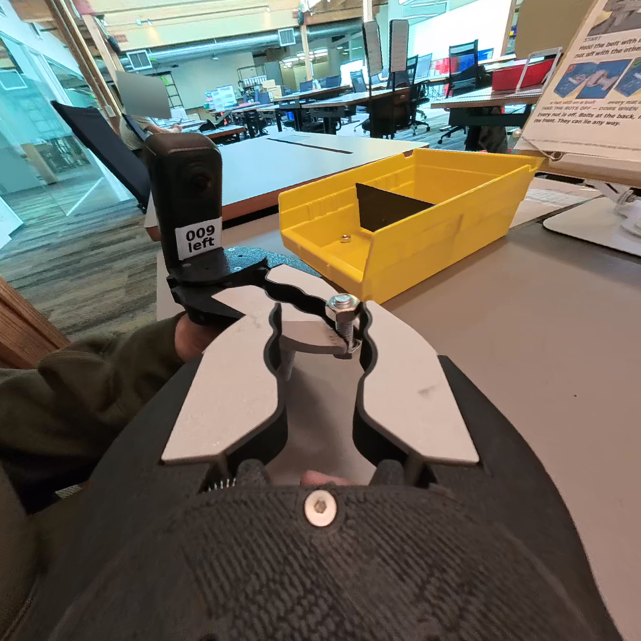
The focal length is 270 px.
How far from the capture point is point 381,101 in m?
2.79

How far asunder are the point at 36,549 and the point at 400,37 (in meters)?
3.48

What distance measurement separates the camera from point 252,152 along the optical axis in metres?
1.13

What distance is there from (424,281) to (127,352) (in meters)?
0.33

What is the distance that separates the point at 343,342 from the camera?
0.480 ft

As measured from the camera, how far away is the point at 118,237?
3024 millimetres

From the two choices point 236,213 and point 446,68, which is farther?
point 446,68

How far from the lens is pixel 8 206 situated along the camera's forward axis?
12.426ft

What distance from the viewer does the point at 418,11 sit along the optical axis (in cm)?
488.3

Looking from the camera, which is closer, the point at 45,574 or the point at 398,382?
the point at 398,382

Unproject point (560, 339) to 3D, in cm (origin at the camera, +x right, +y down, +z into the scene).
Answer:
(22.7, 1.7, 25.4)

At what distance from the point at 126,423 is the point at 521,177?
49.0cm

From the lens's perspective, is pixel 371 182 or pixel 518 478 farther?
pixel 371 182

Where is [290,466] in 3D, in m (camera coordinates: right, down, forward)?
(-0.023, 0.111, 0.205)

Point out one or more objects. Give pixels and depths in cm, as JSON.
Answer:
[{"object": "nut", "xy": [341, 305], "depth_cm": 13.4}, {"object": "stand", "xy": [611, 226], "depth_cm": 37.7}, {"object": "yellow bin", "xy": [433, 242], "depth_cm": 31.3}]

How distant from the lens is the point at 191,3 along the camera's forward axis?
4675mm

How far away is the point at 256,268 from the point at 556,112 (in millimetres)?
416

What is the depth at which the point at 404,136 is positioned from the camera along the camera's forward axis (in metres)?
4.62
